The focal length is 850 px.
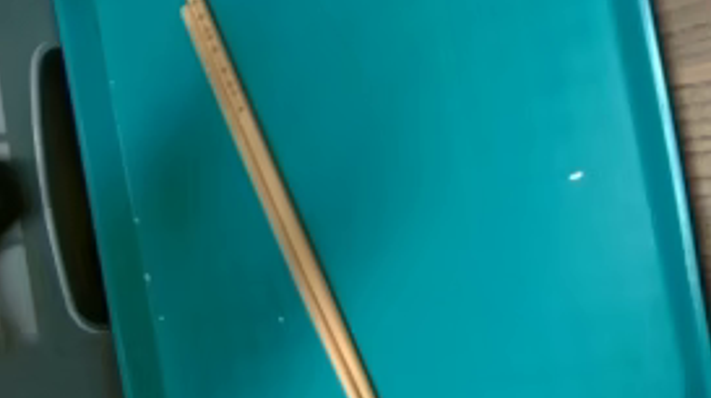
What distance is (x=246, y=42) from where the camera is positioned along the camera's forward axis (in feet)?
1.354

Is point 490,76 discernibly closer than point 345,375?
Yes

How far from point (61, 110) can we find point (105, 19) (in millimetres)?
54

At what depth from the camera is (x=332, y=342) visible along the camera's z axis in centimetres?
39.2

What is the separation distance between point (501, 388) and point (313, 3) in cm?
19.1

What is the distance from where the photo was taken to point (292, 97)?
0.399m

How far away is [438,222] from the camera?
1.189 feet

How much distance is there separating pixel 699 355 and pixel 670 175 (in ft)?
0.224

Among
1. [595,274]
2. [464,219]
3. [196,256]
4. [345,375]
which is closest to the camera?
[595,274]

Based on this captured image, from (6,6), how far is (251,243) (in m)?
0.172

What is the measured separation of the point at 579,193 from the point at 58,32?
291 millimetres

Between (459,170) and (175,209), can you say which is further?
(175,209)

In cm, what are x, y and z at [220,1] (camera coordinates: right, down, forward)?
(-6.5, -9.6, 41.9)

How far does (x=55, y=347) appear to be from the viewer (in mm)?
434

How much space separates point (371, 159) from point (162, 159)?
0.126 m

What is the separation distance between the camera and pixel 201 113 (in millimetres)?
430

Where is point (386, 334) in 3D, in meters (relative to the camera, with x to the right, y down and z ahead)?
(0.015, 0.061, 0.380)

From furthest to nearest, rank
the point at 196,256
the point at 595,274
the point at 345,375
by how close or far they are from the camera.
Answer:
the point at 196,256 > the point at 345,375 > the point at 595,274

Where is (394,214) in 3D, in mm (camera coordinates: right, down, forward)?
(18, 7, 374)

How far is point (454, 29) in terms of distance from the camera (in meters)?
0.353

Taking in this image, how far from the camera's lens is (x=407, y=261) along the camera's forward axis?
37.2 centimetres

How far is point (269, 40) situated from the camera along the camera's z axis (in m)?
0.405
